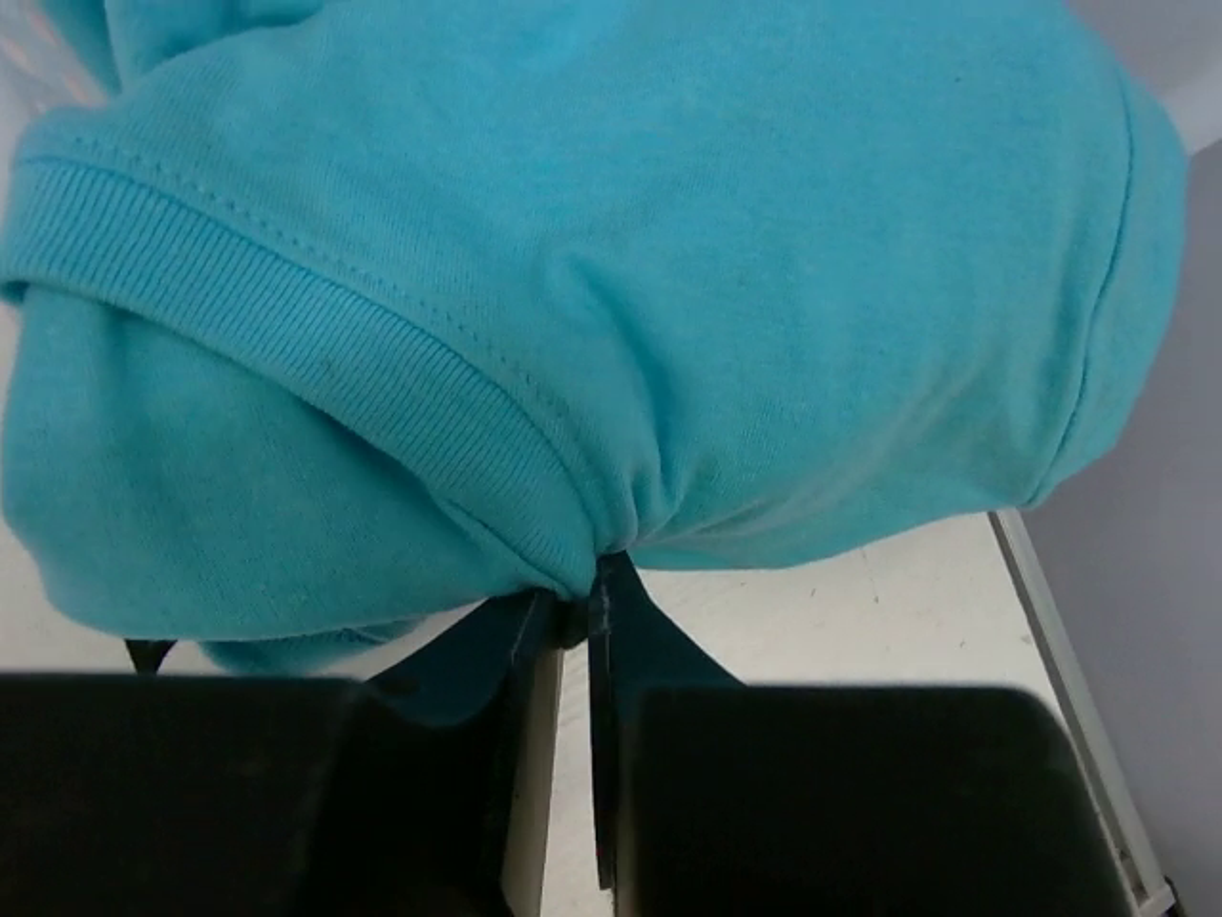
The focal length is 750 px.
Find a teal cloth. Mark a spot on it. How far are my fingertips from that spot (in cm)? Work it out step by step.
Where the fingertips would meet: pixel (579, 553), depth ≈ 14.9 cm
Teal cloth: pixel (426, 304), depth ≈ 9.2 cm
Forward = object depth − fingertip depth = 9.2 − 14.9 = -5.7 cm
Right of the fingertips ≈ -1.6 cm
Down from the fingertips ≈ -3.7 cm
Distance = √(forward² + right² + down²) = √((-5.7)² + (-1.6)² + (-3.7)²) = 7.0 cm
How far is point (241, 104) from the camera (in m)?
0.091
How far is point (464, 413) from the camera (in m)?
0.095
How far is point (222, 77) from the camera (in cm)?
9.2
